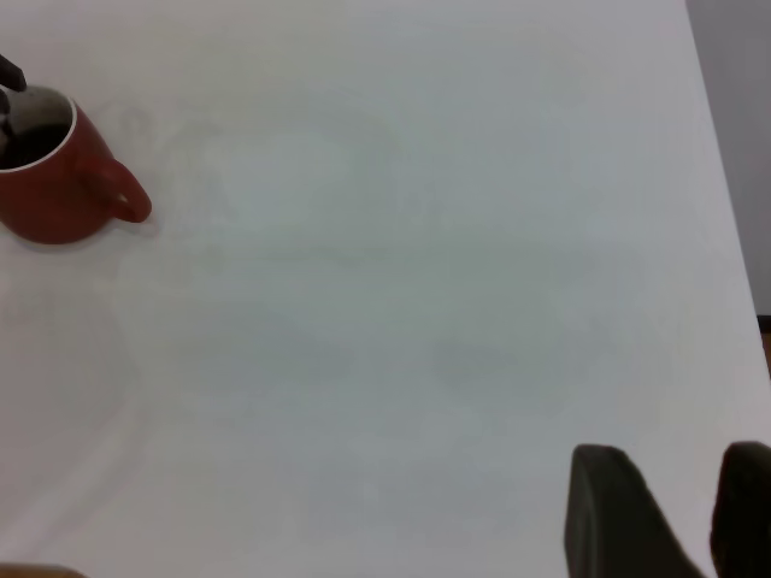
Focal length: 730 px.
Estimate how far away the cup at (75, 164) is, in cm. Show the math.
Real size ≈ 10.6 cm
Edges: (75, 102), (75, 241)
Size in pixels = 241 - 102 = 139 px
Depth = focal length · real size / size in pixels = 730 · 10.6 / 139 = 55.7 cm
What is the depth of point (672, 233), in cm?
56.9
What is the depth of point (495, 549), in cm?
45.2
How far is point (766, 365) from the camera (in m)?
0.52
